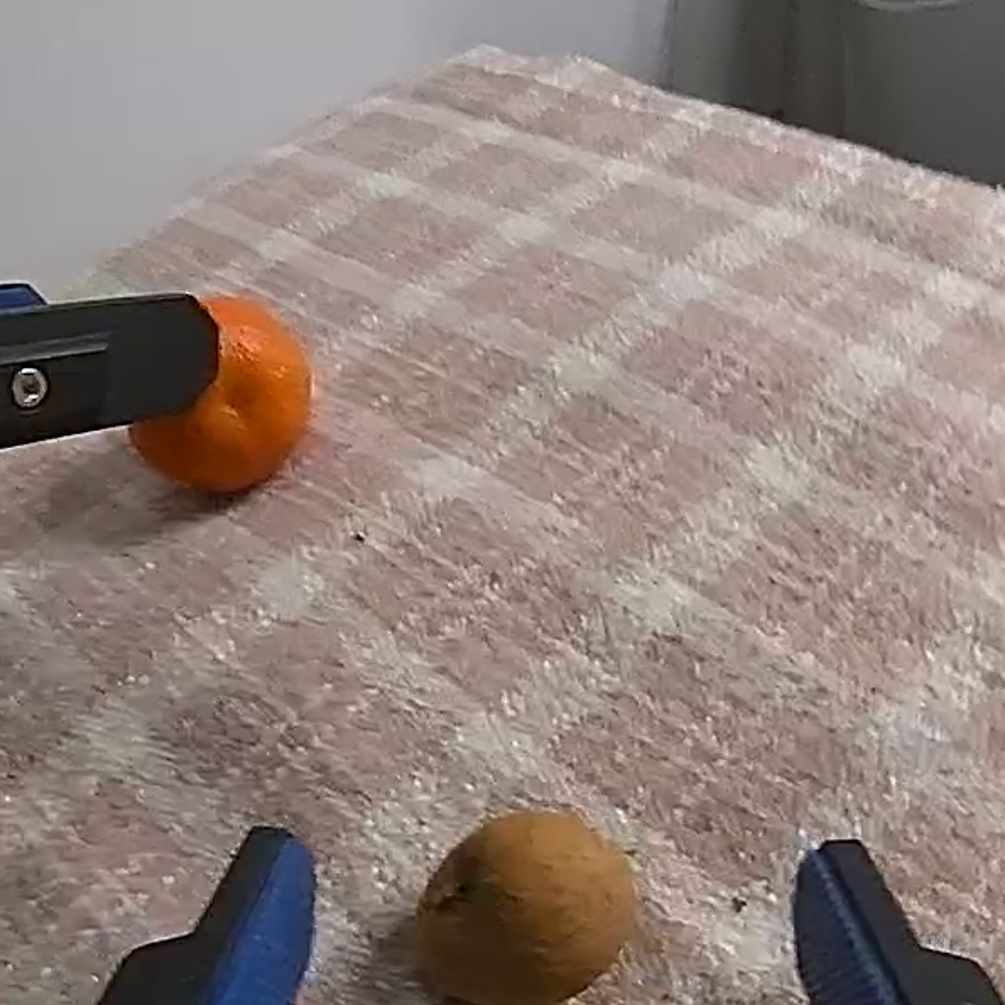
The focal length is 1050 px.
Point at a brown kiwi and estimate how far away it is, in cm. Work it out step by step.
Position in the image: (527, 909)
Endpoints: (444, 856), (600, 978)
Span in pixels = sqrt((600 - 444)**2 + (978 - 856)**2) = 198 px
Real span ~ 2.5 cm
Depth = focal length * real span / span in pixels = 1050 * 2.5 / 198 = 13.3 cm
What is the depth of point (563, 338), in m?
0.219
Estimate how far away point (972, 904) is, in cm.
13.3
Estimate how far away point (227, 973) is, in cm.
8.8
